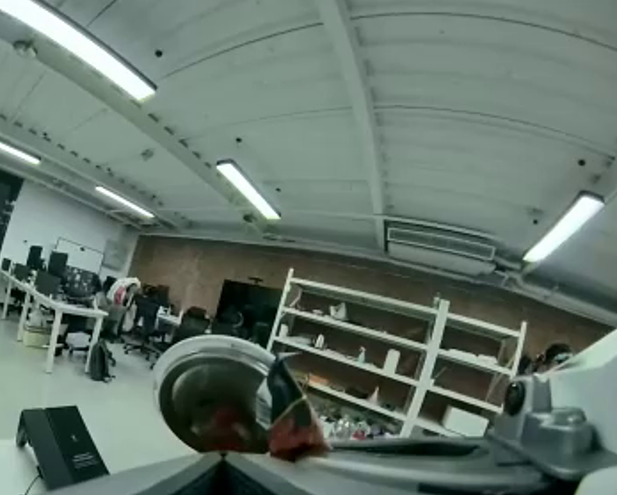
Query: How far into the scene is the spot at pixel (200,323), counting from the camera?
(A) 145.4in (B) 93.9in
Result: (A) 145.4in
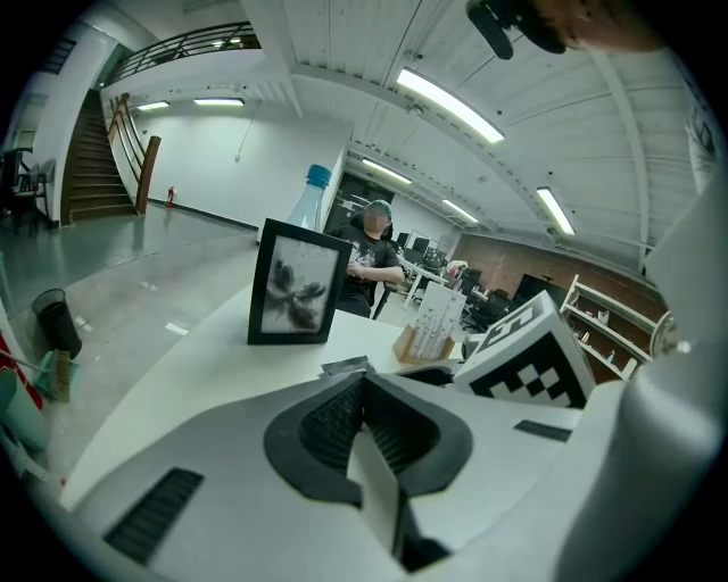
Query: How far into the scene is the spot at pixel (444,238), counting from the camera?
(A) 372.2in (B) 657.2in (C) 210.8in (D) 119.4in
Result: (C) 210.8in
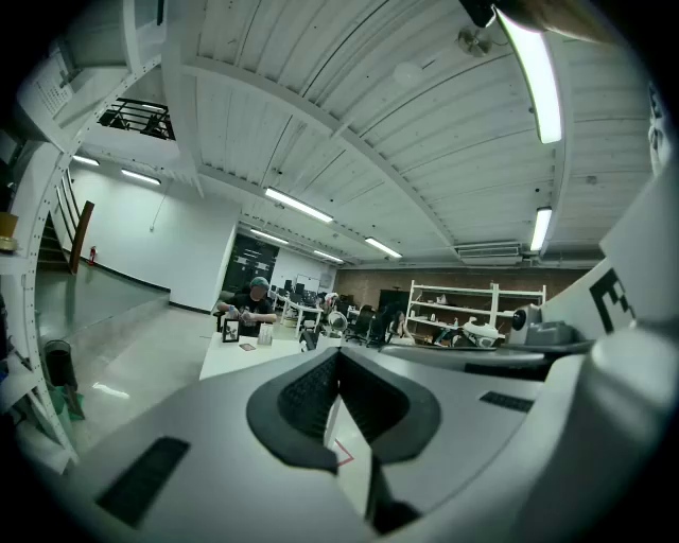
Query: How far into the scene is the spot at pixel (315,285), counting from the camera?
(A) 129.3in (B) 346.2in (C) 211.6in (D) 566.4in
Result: (C) 211.6in
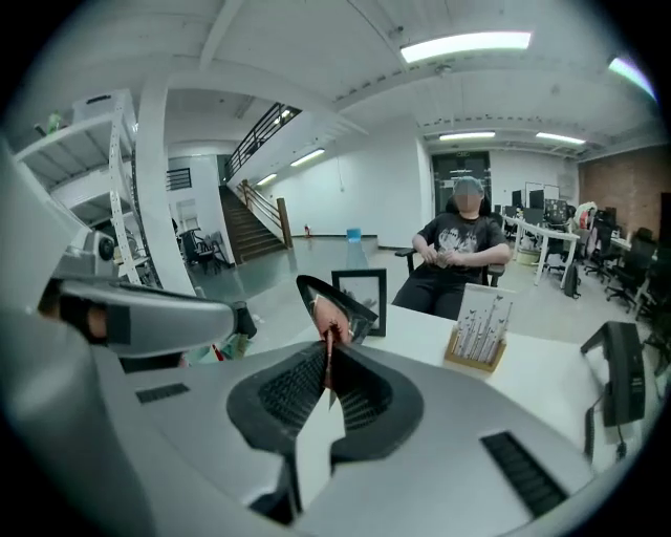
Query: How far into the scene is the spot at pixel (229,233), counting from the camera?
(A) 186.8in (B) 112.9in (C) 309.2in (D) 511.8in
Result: (B) 112.9in
